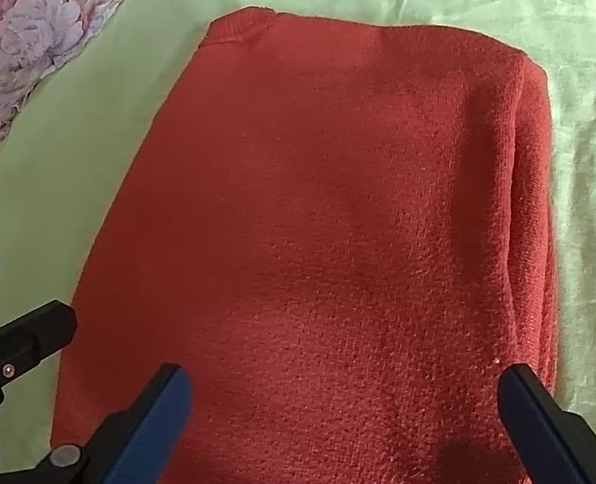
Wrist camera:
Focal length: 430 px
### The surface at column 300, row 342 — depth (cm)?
16.8 centimeters

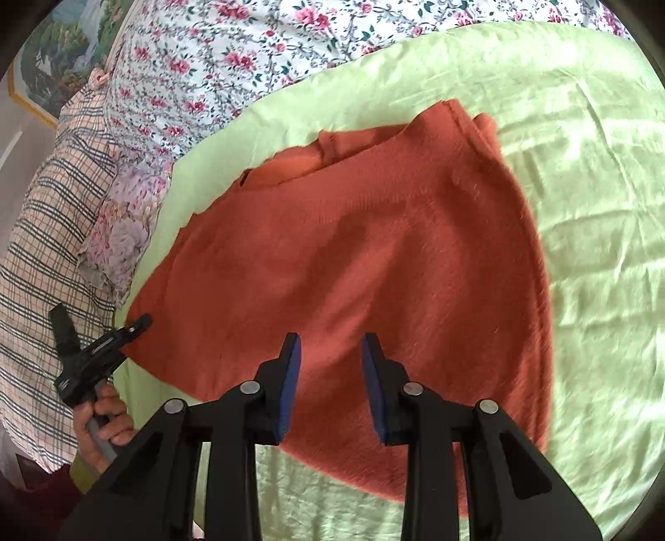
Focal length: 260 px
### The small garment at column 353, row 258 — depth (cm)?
17.0 centimeters

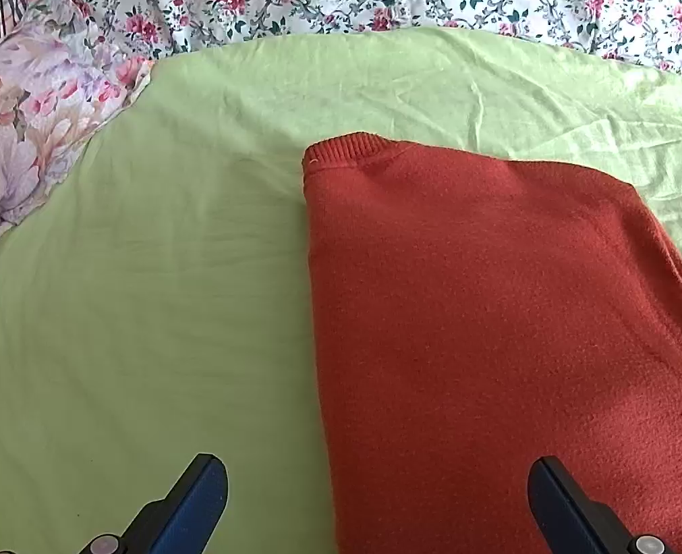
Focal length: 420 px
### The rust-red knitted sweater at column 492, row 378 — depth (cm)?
18.0 centimeters

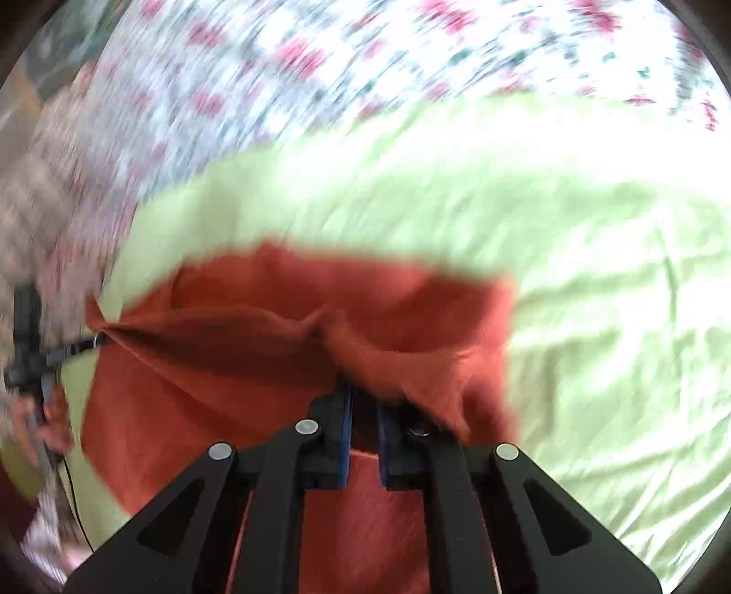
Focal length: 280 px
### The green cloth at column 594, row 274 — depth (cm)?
11.1 centimeters

